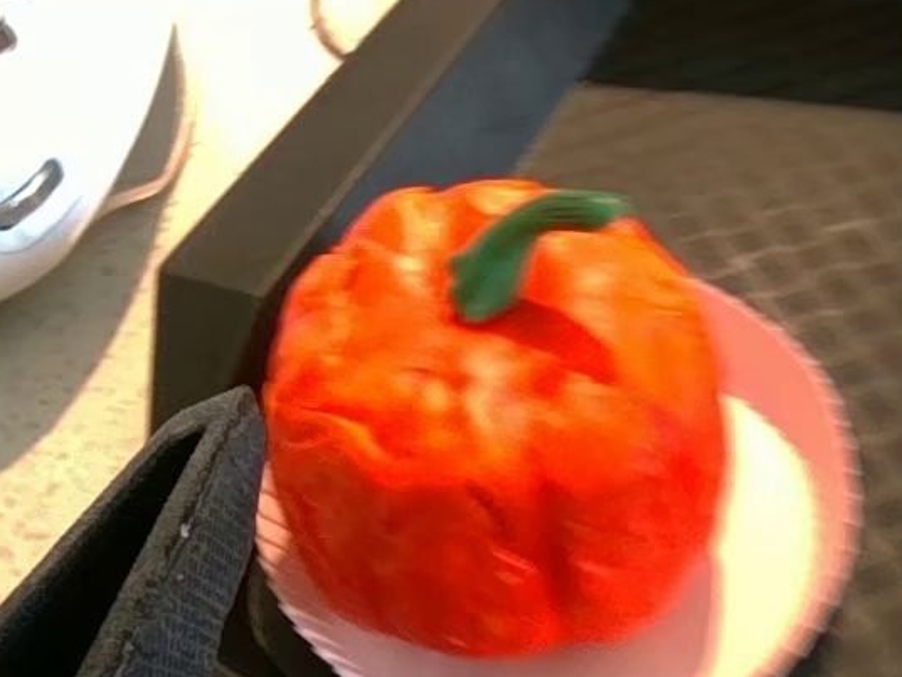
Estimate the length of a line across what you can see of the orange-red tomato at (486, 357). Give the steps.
Physical size ≈ 7.7 cm
Edges: (469, 184), (517, 655)
Size in the image = √((517 − 469)² + (655 − 184)²) = 473 px
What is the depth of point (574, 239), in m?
0.16
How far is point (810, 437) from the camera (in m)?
0.20
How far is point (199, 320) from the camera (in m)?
0.21
